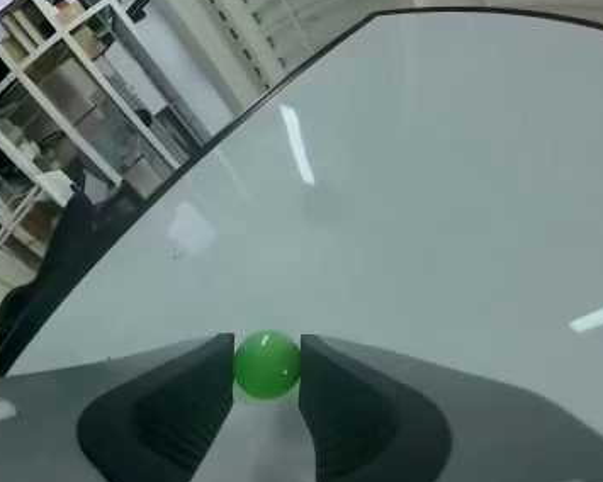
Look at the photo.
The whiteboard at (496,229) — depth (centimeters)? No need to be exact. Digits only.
13
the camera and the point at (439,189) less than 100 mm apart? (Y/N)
N
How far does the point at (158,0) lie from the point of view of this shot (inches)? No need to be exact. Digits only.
66
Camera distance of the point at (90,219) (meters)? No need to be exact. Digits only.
0.61
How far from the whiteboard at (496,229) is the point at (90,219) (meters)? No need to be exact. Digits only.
0.88
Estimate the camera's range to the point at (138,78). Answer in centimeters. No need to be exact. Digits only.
251
